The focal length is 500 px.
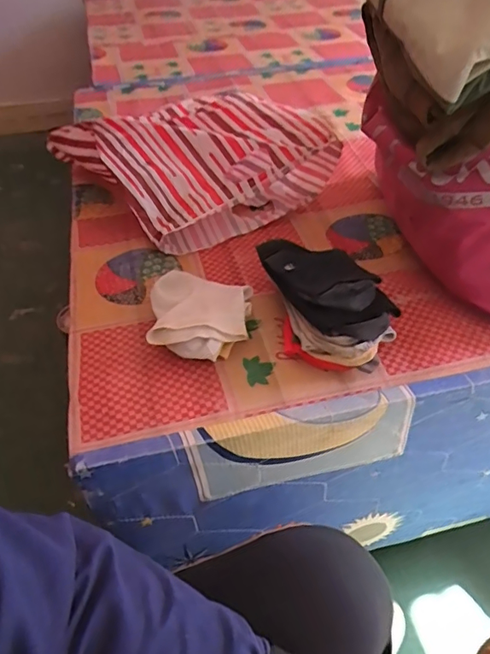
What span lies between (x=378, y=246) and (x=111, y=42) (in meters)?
0.88

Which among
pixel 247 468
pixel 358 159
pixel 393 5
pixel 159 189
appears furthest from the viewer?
pixel 358 159

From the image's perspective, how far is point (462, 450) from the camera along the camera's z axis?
0.61m

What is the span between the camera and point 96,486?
1.553 feet

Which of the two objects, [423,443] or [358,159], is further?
[358,159]

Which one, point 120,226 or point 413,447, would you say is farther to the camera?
point 120,226

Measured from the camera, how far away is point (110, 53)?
49.39 inches

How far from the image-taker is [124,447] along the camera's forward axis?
1.538ft

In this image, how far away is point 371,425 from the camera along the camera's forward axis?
511 mm

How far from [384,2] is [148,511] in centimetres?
54.0

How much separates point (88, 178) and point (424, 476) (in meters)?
0.66

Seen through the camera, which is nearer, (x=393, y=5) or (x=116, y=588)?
(x=116, y=588)

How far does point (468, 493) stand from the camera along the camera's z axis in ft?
2.32

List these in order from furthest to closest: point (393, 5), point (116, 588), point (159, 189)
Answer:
point (159, 189)
point (393, 5)
point (116, 588)

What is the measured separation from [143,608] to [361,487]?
368mm

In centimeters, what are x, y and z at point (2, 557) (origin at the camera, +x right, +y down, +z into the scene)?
(-12.6, 12.0, 26.1)

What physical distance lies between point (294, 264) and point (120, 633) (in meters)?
0.40

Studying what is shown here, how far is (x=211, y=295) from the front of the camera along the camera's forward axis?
0.57 m

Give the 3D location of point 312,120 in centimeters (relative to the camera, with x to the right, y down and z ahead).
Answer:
(9.8, -29.6, 72.5)

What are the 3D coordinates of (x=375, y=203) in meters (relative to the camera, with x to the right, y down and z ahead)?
(0.198, -0.187, 0.763)

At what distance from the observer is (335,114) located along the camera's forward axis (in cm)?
93.9

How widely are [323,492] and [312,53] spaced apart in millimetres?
1038

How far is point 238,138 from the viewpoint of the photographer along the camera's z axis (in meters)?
0.71
